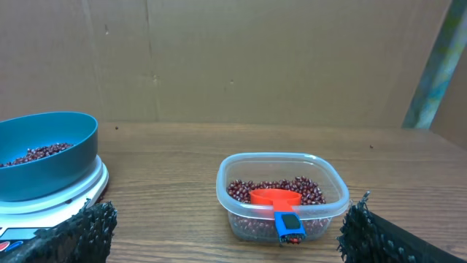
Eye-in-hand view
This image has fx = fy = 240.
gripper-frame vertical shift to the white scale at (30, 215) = down: 14.8 centimetres
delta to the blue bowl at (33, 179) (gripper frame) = left: 23.6 centimetres / down: 9.7 centimetres / forward: 15.5 centimetres
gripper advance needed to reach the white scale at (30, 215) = 14.9 centimetres
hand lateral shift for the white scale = left: 25.4 centimetres
